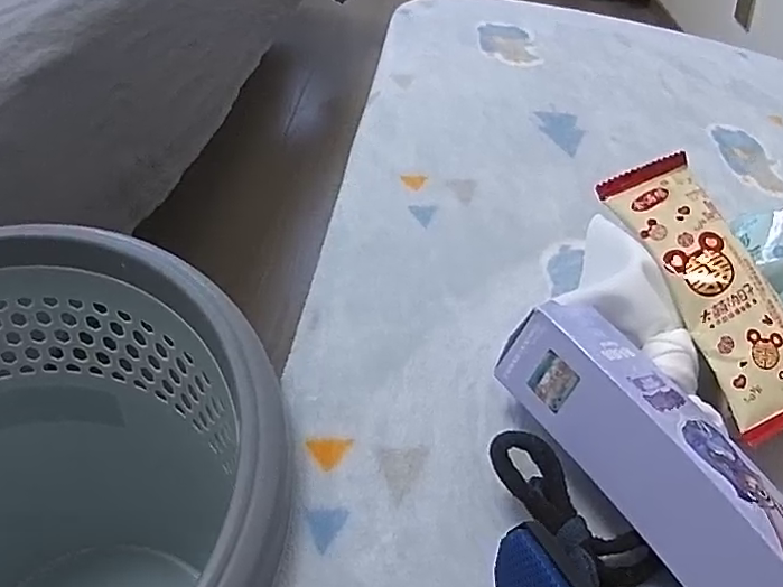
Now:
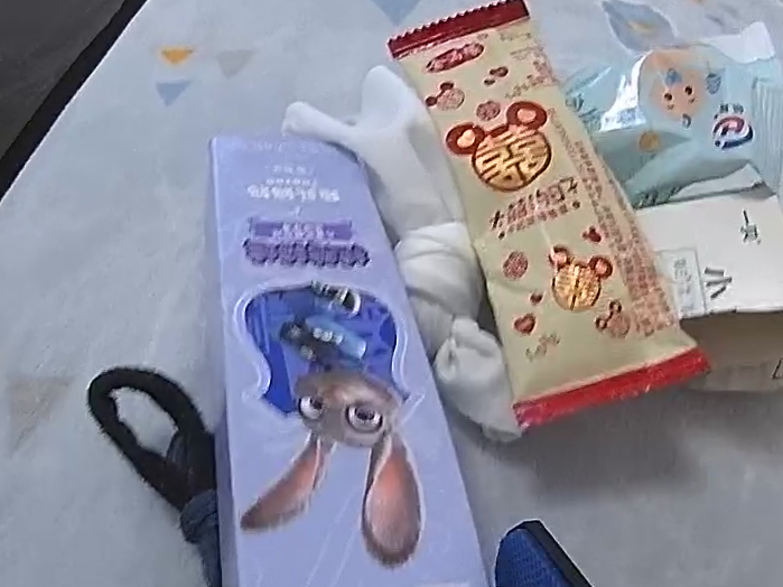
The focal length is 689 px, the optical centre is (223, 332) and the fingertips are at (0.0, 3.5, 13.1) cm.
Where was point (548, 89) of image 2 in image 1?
[718, 222]
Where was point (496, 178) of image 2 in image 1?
[702, 288]
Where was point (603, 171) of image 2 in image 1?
[767, 287]
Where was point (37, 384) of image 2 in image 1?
[402, 455]
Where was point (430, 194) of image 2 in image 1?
[663, 310]
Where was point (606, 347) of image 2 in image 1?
out of view
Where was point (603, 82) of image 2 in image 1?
[759, 226]
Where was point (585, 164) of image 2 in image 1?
[755, 276]
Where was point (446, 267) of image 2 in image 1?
[680, 361]
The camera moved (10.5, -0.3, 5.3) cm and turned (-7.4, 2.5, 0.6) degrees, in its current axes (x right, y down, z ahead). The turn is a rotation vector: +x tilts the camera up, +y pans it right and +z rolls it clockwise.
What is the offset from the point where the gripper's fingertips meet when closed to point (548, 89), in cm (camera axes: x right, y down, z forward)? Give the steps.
In image 1: (718, 222)
Lens distortion: too large to triangulate
Depth by eye ≈ 17.1 cm
Right of the camera ≈ 9.2 cm
Down from the camera ≈ -6.9 cm
From the fingertips = (right, down, depth) - fingertips = (9.2, -6.9, 17.1) - (0.0, 3.5, 13.1) = (9.2, -10.4, 4.0) cm
Between the fingers? no
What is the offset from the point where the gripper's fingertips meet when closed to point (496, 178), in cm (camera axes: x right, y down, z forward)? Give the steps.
In image 1: (702, 288)
Lens distortion: too large to triangulate
Depth by eye ≈ 16.7 cm
Right of the camera ≈ 7.1 cm
Down from the camera ≈ -4.0 cm
From the fingertips = (right, down, depth) - fingertips = (7.1, -4.0, 16.7) - (0.0, 3.5, 13.1) = (7.1, -7.5, 3.6) cm
Between the fingers? no
